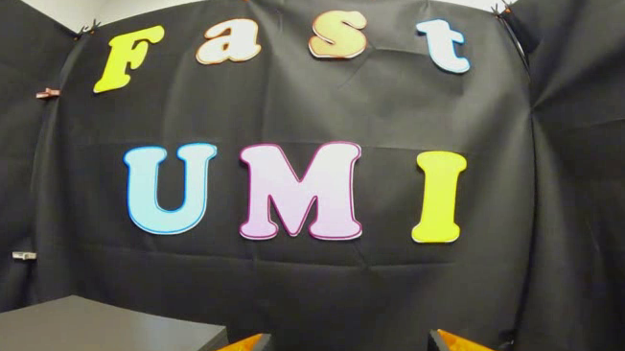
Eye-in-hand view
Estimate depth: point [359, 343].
79.6cm.
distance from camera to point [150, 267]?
87.4cm.
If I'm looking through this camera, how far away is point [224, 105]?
96.2cm.
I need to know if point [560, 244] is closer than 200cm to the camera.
Yes.
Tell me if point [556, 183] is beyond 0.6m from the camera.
Yes.
